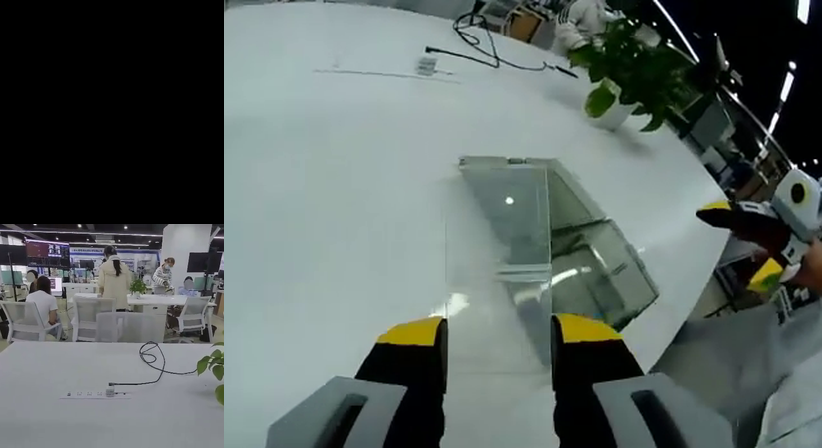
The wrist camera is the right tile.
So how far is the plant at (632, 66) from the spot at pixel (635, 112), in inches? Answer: Roughly 8.4 inches.
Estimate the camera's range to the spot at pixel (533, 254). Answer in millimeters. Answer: It's about 138 millimeters away.
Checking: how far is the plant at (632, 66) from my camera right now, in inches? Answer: Roughly 22.3 inches.
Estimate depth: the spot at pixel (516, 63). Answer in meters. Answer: Around 0.752 meters.
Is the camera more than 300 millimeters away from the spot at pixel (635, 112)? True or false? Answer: true
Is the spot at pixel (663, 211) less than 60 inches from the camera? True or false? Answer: true
